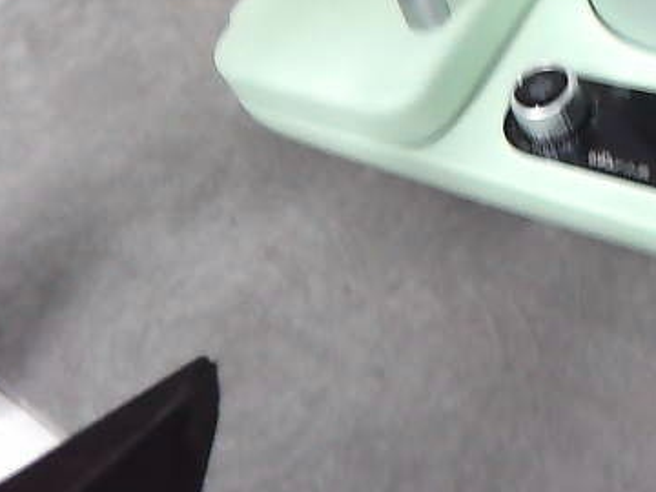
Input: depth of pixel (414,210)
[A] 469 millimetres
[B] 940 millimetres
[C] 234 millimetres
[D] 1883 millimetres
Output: A
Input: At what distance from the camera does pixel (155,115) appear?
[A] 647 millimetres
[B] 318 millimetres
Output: A
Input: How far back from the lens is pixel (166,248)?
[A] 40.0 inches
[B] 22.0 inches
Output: B
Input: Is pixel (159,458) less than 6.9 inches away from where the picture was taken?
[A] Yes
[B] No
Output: A
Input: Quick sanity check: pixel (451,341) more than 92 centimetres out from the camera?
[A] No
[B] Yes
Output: A
